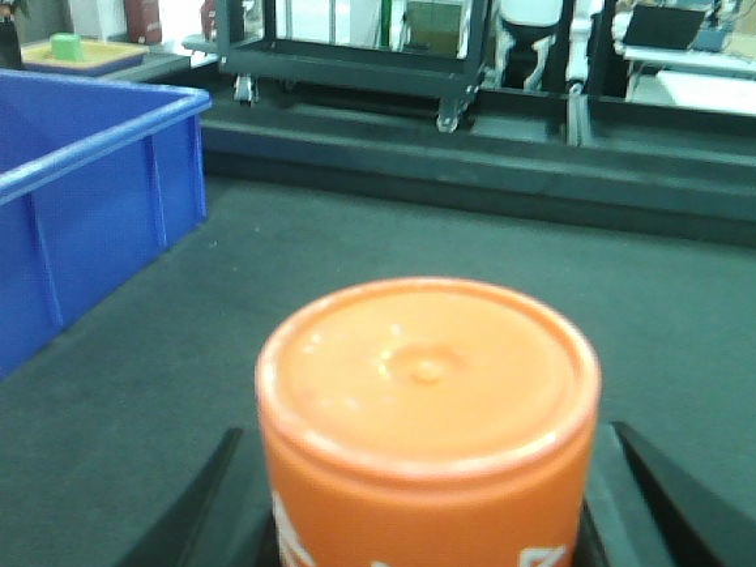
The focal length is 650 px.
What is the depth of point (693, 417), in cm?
59.4
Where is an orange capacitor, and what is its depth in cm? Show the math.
Location: (430, 393)
Opposite edges: (265, 452), (590, 452)
Apparent span = 590 - 265 = 325 px
Real span ≈ 4.2 cm
Depth = focal length × real span / apparent span = 650 × 4.2 / 325 = 8.4 cm
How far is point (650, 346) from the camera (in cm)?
69.1
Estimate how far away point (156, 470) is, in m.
0.492
